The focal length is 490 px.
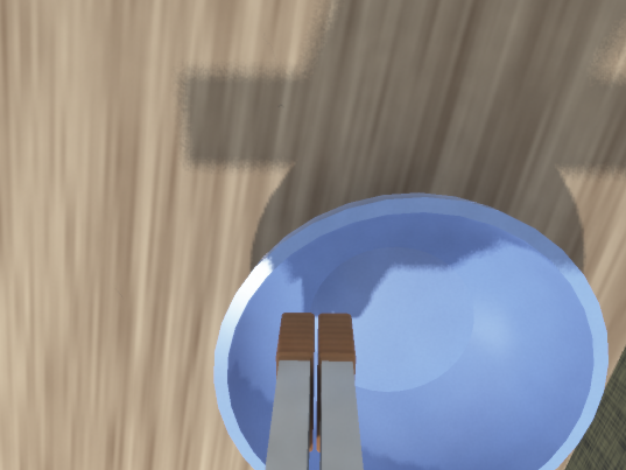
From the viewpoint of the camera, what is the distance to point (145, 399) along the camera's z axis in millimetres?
148

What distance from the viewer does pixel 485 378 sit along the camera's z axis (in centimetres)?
13.2

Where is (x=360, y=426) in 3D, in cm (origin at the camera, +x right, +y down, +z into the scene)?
(1.4, 5.4, 13.7)

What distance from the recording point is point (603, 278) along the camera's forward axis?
0.432 feet

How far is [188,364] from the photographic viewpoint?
14.4 centimetres

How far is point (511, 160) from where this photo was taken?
0.122 m

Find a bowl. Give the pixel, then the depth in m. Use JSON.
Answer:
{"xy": [431, 351], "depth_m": 0.136}

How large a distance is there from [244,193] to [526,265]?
0.071 meters

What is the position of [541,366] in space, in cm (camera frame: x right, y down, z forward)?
(5.7, 3.3, 12.1)

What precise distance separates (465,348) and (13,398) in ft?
0.453

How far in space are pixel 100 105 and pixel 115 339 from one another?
0.067 meters

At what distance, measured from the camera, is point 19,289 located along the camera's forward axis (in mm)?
137

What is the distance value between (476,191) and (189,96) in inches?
2.97

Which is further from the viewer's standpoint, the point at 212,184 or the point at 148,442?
the point at 148,442

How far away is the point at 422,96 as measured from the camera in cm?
11.7

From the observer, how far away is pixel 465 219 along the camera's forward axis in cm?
10.8
